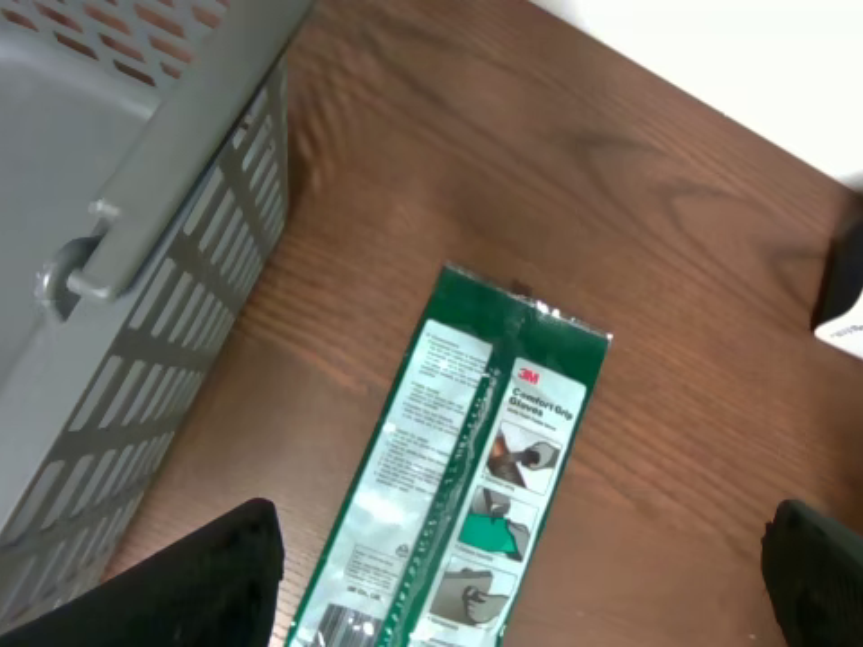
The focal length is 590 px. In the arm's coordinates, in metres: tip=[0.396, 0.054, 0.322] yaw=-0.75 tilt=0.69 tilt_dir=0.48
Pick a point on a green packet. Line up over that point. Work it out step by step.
Green packet: pixel (439, 523)
Spot straight below the gripper: (390, 457)
Gap right in the picture ≈ 0.035 m
Gap up in the picture ≈ -0.044 m
Picture right, in the arm's axes = (cos(yaw), sin(yaw)) = (cos(-0.75), sin(-0.75)) = (0.732, -0.682)
Picture up, in the arm's axes = (-sin(yaw), cos(yaw)) = (0.682, 0.732)
Move = gap right × picture right + gap up × picture up = 0.035 × (0.732, -0.682) + (-0.044) × (0.682, 0.732) = (-0.004, -0.056) m
New position = tip + move = (0.396, 0.054) + (-0.004, -0.056) = (0.392, -0.002) m
Distance to move = √((-0.004)² + (-0.056)²) = 0.056 m
Lined up before the move (within 0.02 m)? 0.056 ≥ 0.02, so no
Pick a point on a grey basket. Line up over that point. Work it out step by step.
Grey basket: pixel (115, 196)
Spot straight below the gripper: (390, 457)
Gap right in the picture ≈ -0.084 m
Gap up in the picture ≈ 0.069 m
Picture right, in the arm's axes = (cos(yaw), sin(yaw)) = (cos(-0.75), sin(-0.75)) = (0.732, -0.682)
Picture up, in the arm's axes = (-sin(yaw), cos(yaw)) = (0.682, 0.732)
Move = gap right × picture right + gap up × picture up = -0.084 × (0.732, -0.682) + 0.069 × (0.682, 0.732) = (-0.014, 0.108) m
New position = tip + move = (0.396, 0.054) + (-0.014, 0.108) = (0.382, 0.162) m
Distance to move = √((-0.014)² + 0.108²) = 0.109 m
Lined up before the move (within 0.02 m)? 0.109 ≥ 0.02, so no
